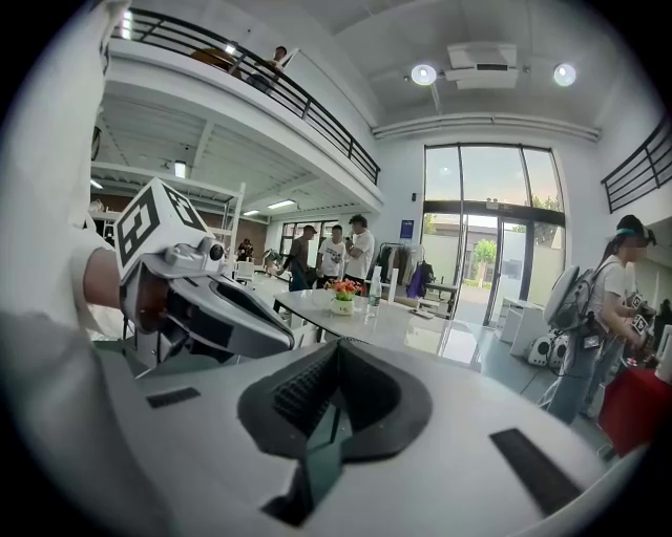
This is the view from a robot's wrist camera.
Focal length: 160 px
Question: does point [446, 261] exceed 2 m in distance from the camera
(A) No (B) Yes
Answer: B

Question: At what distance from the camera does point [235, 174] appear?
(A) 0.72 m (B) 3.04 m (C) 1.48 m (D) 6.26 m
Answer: B

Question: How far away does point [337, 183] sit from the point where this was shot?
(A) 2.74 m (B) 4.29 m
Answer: A

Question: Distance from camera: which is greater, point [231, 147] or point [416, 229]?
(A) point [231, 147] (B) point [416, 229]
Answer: B

